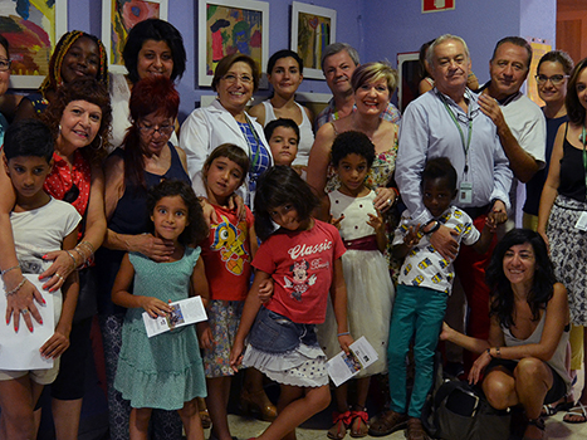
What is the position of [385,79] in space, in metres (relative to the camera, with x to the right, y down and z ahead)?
(0.44, -0.67, 3.70)

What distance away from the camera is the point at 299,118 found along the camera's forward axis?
4346mm

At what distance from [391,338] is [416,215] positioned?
2.01 feet

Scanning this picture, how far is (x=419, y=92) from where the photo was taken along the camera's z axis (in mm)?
5272

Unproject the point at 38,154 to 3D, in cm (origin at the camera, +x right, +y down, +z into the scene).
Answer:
(-86, -22, 252)

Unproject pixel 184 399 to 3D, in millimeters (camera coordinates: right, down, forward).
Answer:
(-429, 703, 2965)

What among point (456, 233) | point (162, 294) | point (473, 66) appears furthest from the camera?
point (473, 66)

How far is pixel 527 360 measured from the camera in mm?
3578

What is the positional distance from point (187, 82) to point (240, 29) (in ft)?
1.75

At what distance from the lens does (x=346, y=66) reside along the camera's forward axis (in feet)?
13.7

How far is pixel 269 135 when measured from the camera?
12.7ft

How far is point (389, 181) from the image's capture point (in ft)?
12.5

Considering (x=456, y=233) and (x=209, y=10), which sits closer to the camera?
(x=456, y=233)

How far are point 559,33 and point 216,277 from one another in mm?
4226

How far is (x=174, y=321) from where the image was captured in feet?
9.52

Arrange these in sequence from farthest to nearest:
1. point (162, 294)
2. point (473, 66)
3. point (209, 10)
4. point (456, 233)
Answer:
point (473, 66), point (209, 10), point (456, 233), point (162, 294)

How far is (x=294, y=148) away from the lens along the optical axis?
3.85 metres

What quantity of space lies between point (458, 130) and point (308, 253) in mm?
1098

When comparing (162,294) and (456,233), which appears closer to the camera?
(162,294)

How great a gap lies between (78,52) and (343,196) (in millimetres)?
1374

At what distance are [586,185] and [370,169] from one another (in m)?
1.10

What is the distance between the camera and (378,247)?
12.2ft
